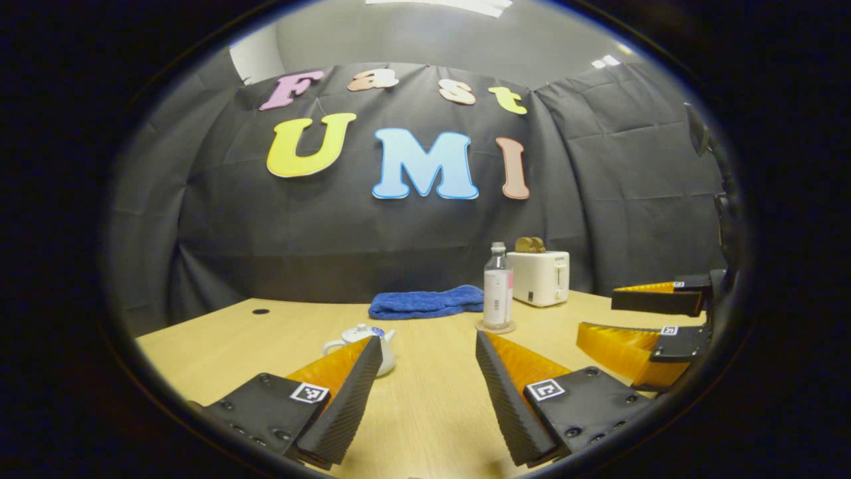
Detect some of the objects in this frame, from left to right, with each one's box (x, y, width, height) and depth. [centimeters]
colorful wall letter: [267, 112, 89, 66], 60.1 cm
white teapot: [322, 323, 74, 53], 26.4 cm
blue towel: [369, 285, 114, 34], 60.9 cm
colorful wall letter: [373, 128, 106, 72], 73.3 cm
colorful wall letter: [438, 79, 38, 25], 78.1 cm
clear plastic bottle: [483, 242, 30, 87], 40.9 cm
colorful wall letter: [489, 86, 38, 28], 82.5 cm
colorful wall letter: [496, 137, 34, 63], 77.8 cm
white toaster: [507, 251, 62, 56], 51.2 cm

